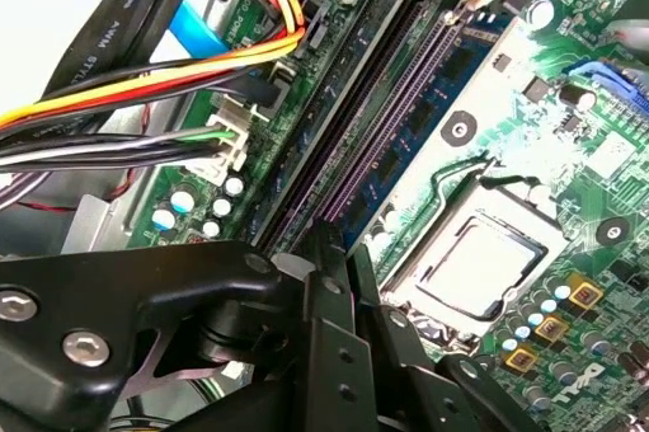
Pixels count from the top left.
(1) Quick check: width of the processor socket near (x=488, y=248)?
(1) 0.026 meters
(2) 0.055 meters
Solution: (2)
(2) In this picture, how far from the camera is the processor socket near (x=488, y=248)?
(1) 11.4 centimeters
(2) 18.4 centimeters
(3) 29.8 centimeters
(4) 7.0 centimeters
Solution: (2)
